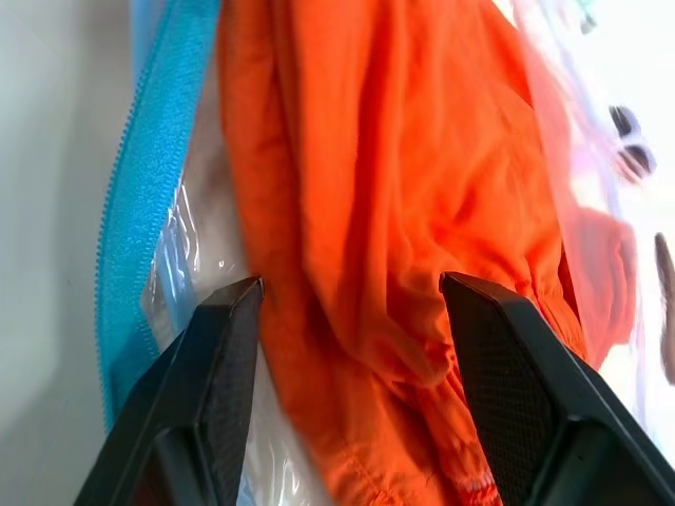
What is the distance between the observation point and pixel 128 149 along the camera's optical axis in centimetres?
8.8

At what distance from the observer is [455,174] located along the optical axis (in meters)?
0.134

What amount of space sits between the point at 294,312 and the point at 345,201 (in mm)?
30

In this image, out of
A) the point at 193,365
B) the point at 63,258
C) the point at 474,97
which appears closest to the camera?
the point at 193,365

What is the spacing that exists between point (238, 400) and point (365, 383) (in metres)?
0.040

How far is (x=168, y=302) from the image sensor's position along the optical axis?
95mm

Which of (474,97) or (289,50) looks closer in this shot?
(289,50)

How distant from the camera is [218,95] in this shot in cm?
9.9

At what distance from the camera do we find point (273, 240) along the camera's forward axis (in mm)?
99

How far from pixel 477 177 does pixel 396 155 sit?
0.134 ft

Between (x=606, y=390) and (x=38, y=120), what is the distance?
0.122m

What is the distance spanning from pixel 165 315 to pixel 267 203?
35 millimetres

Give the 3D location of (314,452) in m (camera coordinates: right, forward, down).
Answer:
(-0.004, 0.101, 0.049)

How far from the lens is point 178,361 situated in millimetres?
66

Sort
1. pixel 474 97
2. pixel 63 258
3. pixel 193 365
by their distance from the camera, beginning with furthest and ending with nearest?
pixel 474 97 → pixel 63 258 → pixel 193 365

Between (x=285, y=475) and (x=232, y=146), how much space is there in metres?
0.080

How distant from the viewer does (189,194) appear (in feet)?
0.321

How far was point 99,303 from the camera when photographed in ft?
0.273

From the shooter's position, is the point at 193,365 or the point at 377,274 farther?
the point at 377,274

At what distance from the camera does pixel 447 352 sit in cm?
10.8

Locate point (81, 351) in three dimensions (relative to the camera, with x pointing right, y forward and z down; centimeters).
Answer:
(-5.1, 8.5, 2.1)

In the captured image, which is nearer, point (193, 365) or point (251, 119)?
point (193, 365)

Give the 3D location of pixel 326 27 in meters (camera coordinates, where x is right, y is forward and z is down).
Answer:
(-0.001, 0.097, -0.053)
